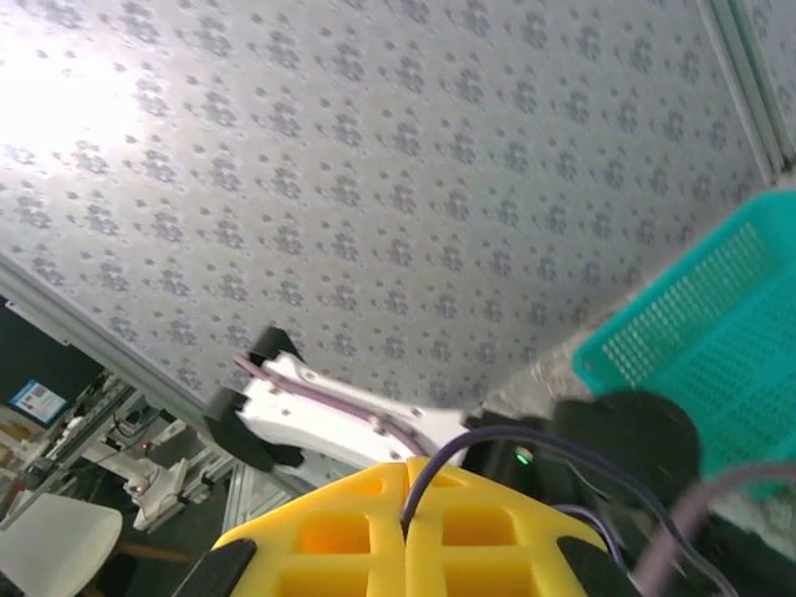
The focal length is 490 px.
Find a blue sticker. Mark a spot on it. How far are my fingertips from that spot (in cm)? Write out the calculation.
Where the fingertips would meet: at (405, 483), depth ≈ 9.3 cm
Blue sticker: at (29, 401), depth ≈ 80.8 cm
Forward = object depth − fingertip depth = 80.8 − 9.3 = 71.5 cm
Right of the fingertips ≈ -62.4 cm
Down from the fingertips ≈ 13.6 cm
Total distance = √(forward² + right² + down²) = √(71.5² + (-62.4)² + 13.6²) = 95.9 cm
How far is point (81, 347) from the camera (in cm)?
73.5
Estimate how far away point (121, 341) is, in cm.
76.0
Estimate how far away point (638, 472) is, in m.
0.210
